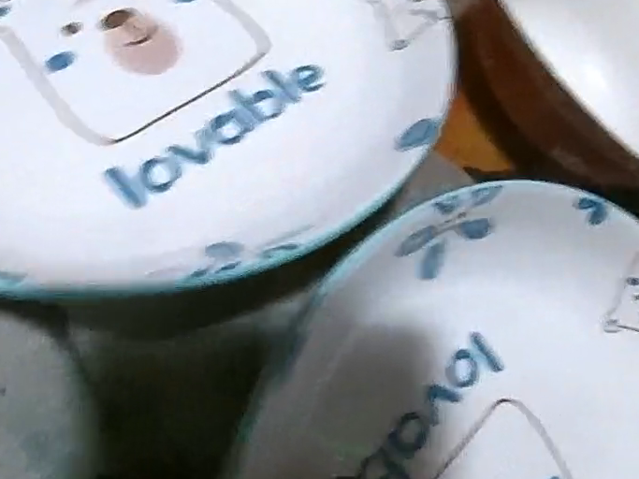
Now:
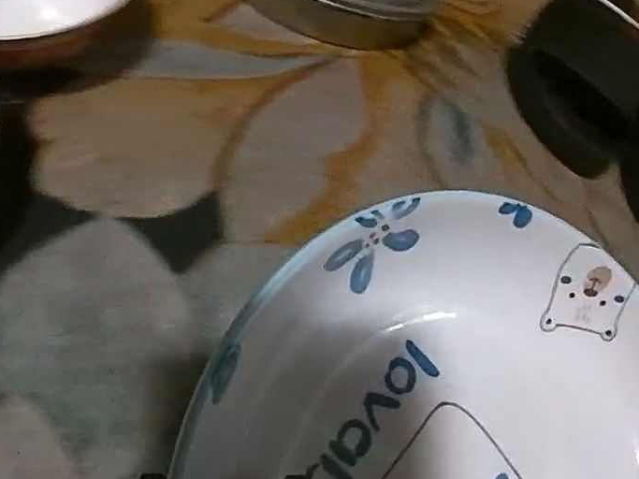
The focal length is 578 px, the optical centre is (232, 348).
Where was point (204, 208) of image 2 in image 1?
out of view
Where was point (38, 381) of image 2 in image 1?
out of view
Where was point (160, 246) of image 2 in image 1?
out of view
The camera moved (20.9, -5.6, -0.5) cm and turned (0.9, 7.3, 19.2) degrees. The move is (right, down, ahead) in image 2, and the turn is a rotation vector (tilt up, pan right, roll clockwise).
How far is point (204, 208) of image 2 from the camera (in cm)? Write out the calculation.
Match in image 1: out of view, so can't triangulate
Depth by eye: about 23.9 cm
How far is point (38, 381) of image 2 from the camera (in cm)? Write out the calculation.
Match in image 1: out of view, so can't triangulate
Depth by eye: about 20.1 cm
